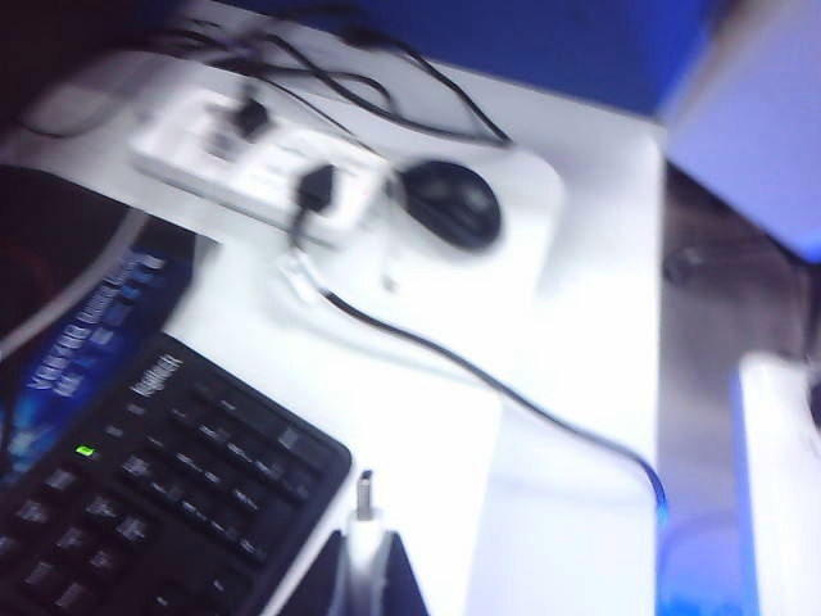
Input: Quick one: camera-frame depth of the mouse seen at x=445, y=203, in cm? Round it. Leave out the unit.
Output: 47
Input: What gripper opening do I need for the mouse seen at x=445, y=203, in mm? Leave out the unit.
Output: 63
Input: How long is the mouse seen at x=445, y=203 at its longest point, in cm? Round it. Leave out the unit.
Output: 10
